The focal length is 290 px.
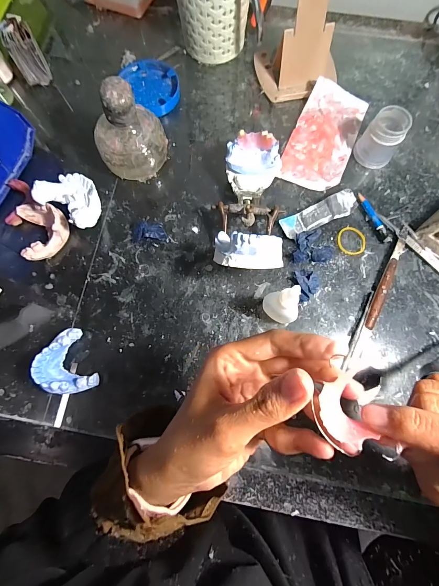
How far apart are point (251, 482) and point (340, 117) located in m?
0.426

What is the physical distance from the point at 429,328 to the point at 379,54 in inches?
14.68

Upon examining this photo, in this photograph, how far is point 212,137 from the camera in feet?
1.203

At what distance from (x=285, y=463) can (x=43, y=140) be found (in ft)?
1.830

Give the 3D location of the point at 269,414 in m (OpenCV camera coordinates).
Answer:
(0.024, 0.060, 0.144)

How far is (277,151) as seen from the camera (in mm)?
319

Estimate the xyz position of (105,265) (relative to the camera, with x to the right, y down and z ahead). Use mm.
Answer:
(-127, -30, 323)

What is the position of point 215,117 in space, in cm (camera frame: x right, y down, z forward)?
(-0.6, -22.5, 37.5)

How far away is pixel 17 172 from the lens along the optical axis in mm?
346

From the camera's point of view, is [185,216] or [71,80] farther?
[71,80]

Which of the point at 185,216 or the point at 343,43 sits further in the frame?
the point at 343,43

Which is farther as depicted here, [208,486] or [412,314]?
[412,314]

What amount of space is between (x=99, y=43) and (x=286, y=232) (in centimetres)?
37.7

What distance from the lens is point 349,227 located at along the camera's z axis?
0.329 m

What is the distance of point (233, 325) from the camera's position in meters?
0.306

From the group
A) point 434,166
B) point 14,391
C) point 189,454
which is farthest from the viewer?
point 434,166

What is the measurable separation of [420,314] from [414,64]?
0.343 meters

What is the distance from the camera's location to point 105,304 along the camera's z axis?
1.027ft

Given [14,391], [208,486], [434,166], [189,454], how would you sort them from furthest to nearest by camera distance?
[434,166], [14,391], [208,486], [189,454]

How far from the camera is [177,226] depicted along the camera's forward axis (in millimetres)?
335

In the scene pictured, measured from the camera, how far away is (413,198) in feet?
1.121

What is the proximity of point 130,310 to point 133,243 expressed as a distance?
0.076m

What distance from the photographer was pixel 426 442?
12.1cm
